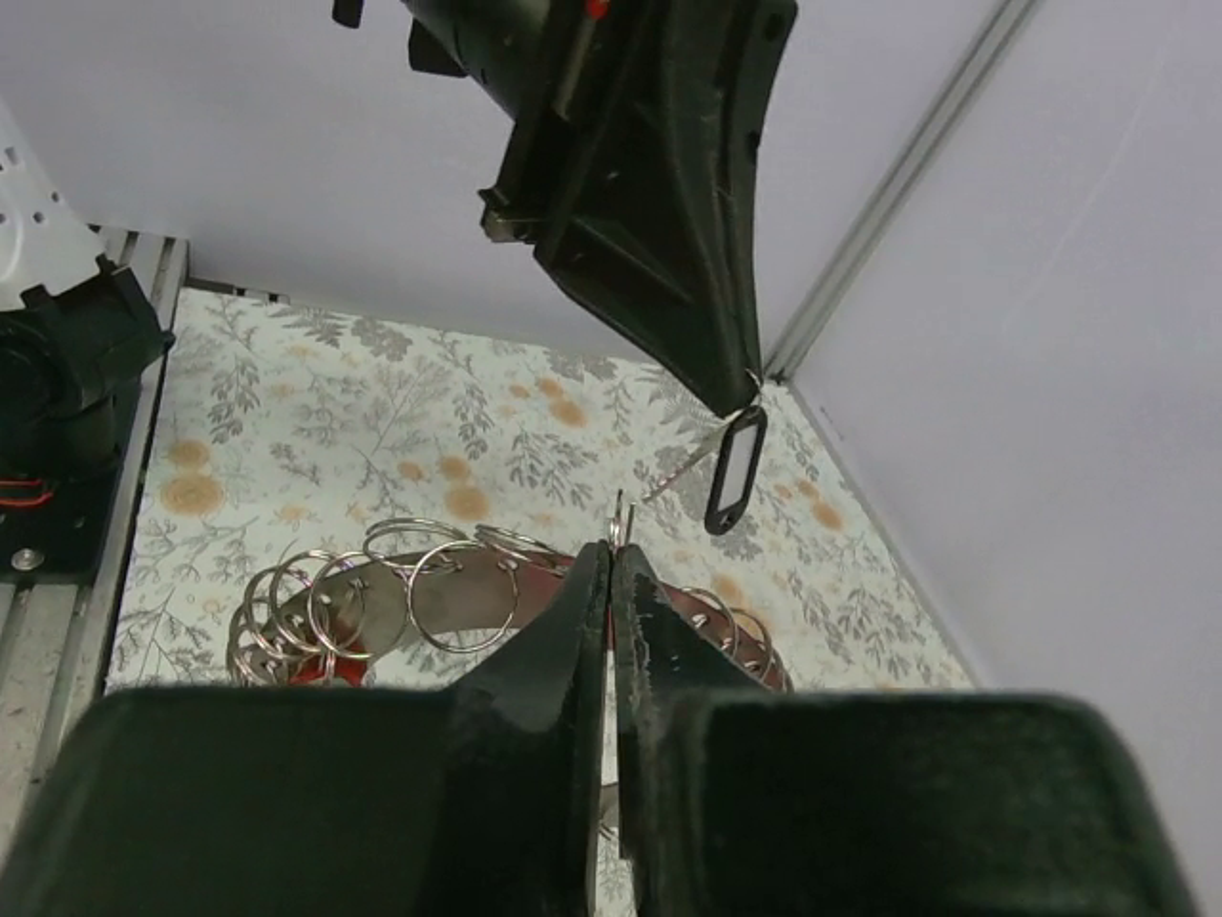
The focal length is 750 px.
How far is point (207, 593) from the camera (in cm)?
47.9
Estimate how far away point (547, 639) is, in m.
0.097
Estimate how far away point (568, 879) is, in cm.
6.1
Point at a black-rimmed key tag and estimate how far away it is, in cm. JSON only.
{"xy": [739, 453], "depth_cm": 24.2}
